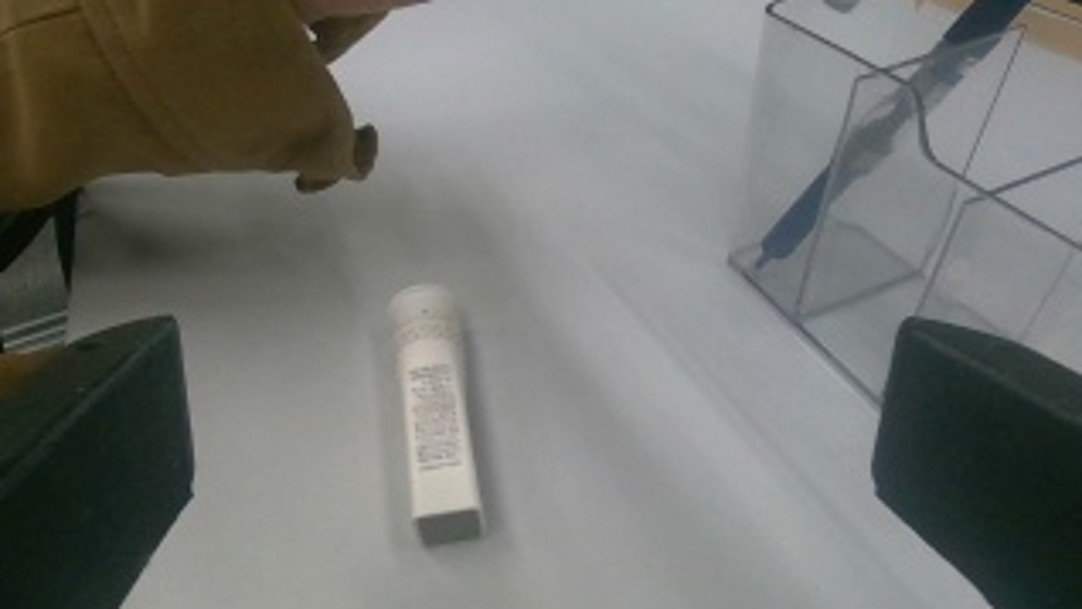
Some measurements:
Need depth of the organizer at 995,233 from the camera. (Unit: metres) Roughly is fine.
It's about 0.17 m away.
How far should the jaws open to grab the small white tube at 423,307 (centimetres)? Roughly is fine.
Probably around 2 cm.
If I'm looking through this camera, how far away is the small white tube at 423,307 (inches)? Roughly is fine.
The depth is 10 in.
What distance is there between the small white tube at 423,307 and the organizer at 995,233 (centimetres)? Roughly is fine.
About 16 cm, straight-line.
